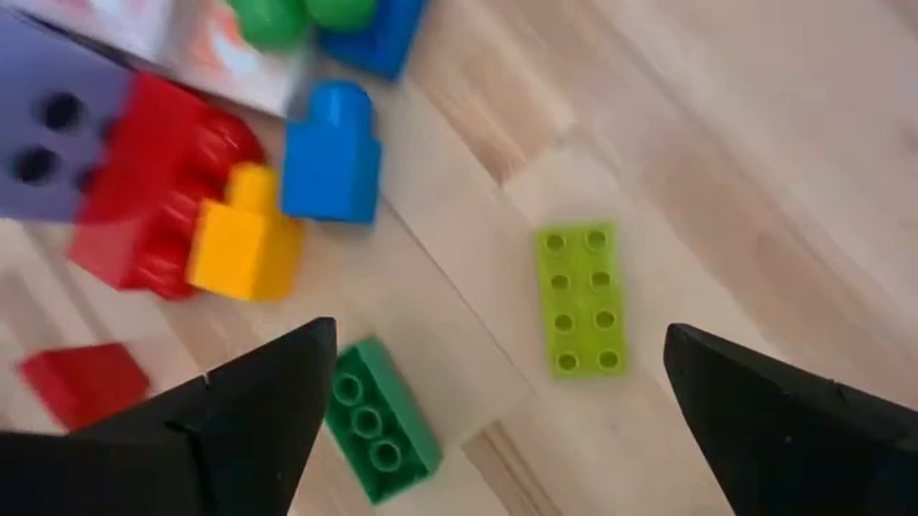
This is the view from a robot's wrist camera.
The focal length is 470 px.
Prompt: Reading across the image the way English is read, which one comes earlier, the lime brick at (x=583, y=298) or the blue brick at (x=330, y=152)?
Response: The blue brick

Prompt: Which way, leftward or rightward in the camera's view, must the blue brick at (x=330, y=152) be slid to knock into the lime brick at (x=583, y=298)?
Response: Rightward

